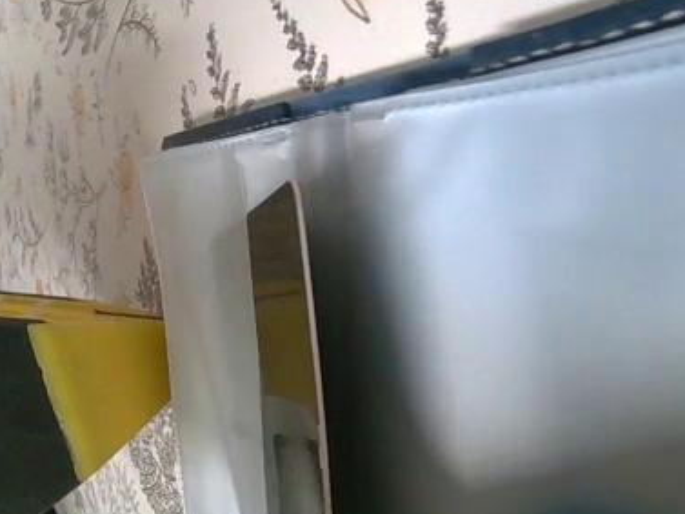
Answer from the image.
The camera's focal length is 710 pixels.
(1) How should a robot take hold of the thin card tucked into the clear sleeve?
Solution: It should pinch the card gently by its exposed edge and slide it out slowly without bending it or tearing the sleeve.
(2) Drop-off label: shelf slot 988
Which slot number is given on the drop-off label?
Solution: The label gives slot 988.
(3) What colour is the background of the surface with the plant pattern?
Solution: It is a pale cream colour.
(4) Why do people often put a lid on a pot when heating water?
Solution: A lid traps heat and steam, so the water boils faster and uses less energy.
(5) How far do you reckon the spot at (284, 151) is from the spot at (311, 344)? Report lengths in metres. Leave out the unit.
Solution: 0.042
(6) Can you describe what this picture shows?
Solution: It is a close-up of an open dark-edged holder with clear plastic sleeves and a thin card in one of them, lying on a botanical-patterned surface beside a yellow and black object.
